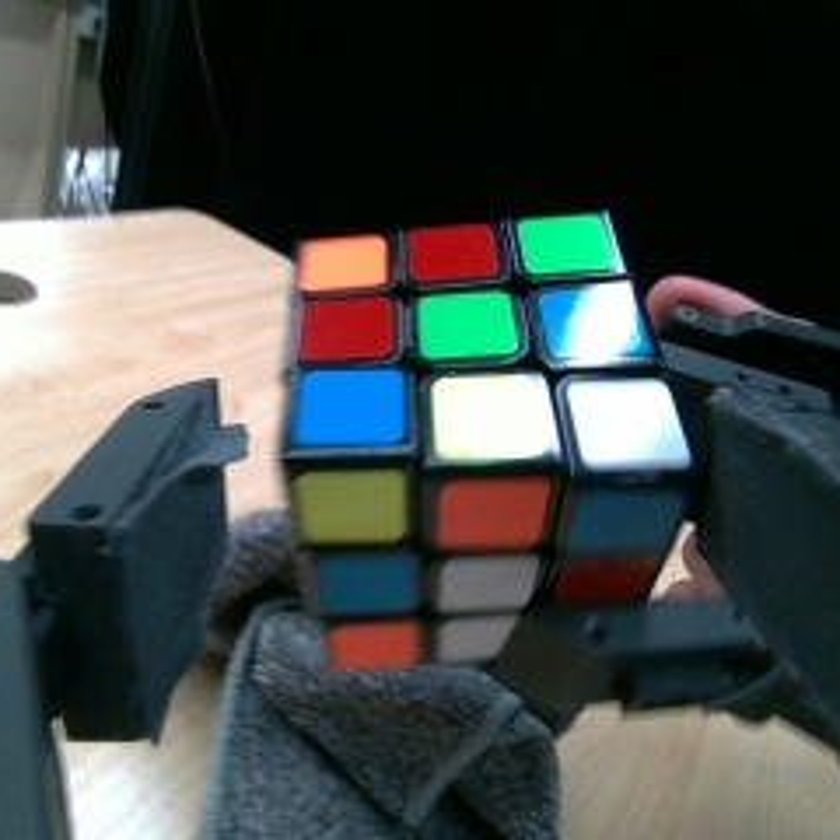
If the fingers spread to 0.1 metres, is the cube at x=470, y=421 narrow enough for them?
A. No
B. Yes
B.
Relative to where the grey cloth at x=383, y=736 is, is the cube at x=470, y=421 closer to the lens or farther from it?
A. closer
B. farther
A.
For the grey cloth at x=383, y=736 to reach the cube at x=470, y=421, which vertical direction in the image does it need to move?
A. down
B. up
B.
